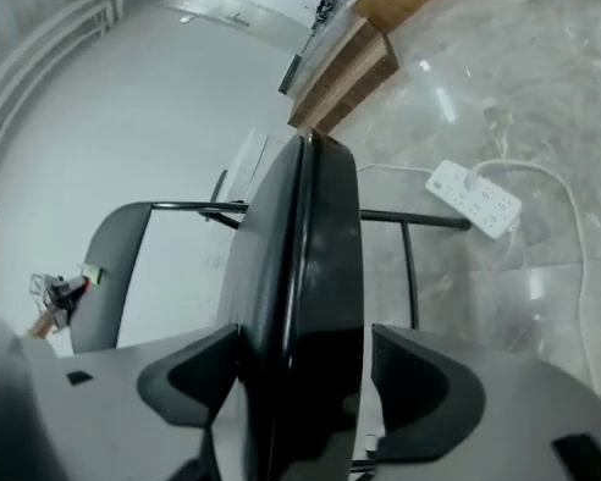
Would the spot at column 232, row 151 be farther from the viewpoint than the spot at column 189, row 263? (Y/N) Y
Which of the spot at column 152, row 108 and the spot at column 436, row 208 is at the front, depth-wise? the spot at column 436, row 208
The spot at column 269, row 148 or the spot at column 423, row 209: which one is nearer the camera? the spot at column 423, row 209
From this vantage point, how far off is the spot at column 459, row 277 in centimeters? 31.7cm
